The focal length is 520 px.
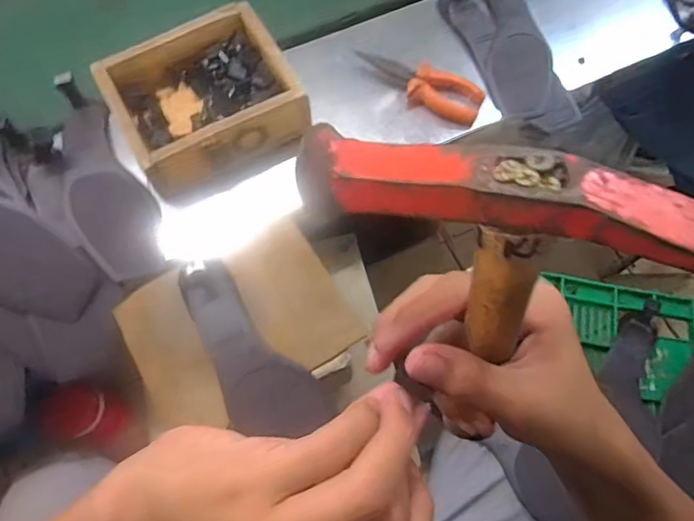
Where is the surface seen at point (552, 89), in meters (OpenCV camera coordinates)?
(0.234, -0.195, 0.593)

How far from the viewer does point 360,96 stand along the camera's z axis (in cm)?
59.9

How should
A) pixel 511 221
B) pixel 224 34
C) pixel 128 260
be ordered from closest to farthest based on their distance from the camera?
pixel 511 221
pixel 128 260
pixel 224 34

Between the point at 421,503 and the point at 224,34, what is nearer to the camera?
the point at 421,503

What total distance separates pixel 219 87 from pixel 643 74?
693mm

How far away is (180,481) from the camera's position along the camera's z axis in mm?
213

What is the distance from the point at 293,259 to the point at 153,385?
0.166 m

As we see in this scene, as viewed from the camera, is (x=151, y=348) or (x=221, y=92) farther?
(x=221, y=92)

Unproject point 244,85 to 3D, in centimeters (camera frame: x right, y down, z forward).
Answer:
(-11.2, -19.0, 56.6)

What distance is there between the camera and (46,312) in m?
0.486

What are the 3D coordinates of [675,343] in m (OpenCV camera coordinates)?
(0.456, 0.115, 0.724)

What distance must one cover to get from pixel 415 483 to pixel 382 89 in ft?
1.555

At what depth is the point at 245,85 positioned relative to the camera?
56.5cm

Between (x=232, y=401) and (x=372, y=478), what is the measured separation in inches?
10.90

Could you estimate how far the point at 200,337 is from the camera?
460mm

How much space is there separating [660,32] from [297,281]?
1.905 ft

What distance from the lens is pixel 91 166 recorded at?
54.5 centimetres

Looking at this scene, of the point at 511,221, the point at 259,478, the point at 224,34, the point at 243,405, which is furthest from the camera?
the point at 224,34

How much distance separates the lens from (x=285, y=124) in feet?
1.757

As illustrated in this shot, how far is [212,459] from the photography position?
21.0cm

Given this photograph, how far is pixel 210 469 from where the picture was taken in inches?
8.19

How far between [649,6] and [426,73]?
1.113 ft

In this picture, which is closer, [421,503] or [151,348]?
[421,503]
